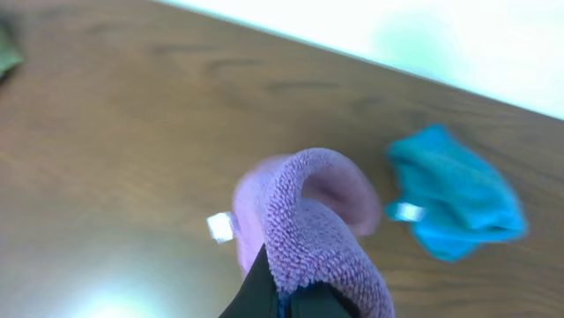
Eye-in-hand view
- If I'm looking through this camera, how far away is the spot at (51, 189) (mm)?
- Depth: 383mm.
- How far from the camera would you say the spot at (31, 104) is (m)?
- Roughly 0.420m from the viewpoint.
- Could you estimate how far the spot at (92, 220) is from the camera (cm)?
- I'd estimate 37.4cm.
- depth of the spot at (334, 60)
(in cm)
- Approximately 47.1cm.
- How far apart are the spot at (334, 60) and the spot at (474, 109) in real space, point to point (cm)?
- Around 23.8cm, point to point.
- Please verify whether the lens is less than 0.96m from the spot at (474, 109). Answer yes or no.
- yes
